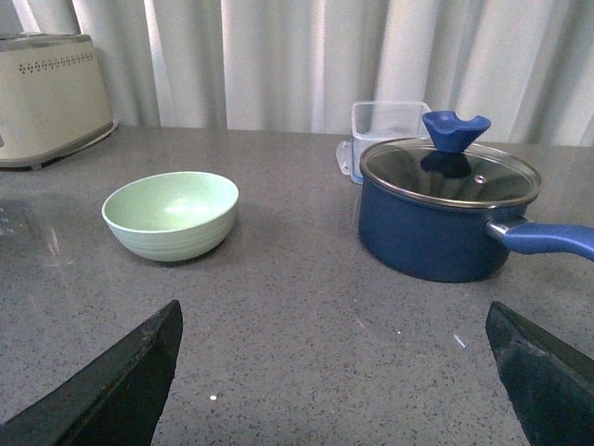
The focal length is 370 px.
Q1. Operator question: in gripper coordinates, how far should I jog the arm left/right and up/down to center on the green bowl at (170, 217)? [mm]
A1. 160 mm left and 140 mm down

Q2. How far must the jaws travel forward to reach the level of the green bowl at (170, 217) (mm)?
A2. ~308 mm

